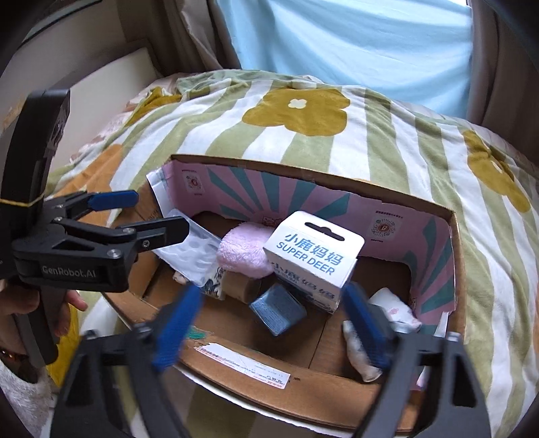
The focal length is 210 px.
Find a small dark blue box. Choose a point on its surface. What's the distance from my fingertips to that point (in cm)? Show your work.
Where the fingertips would meet: pixel (271, 287), depth ≈ 12.9 cm
Small dark blue box: pixel (277, 309), depth ≈ 17.5 cm
Forward = object depth − fingertip depth = 17.5 − 12.9 = 4.6 cm
Right of the fingertips ≈ 0.6 cm
Down from the fingertips ≈ 3.4 cm
Distance = √(forward² + right² + down²) = √(4.6² + 0.6² + 3.4²) = 5.8 cm
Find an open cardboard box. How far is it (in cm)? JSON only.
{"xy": [303, 175], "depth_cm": 17.3}
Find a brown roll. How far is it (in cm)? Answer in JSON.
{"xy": [241, 286], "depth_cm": 19.3}
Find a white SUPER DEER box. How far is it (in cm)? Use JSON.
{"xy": [313, 256], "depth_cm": 13.8}
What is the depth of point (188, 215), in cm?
27.4
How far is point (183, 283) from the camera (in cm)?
21.0
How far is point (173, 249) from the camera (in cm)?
21.4
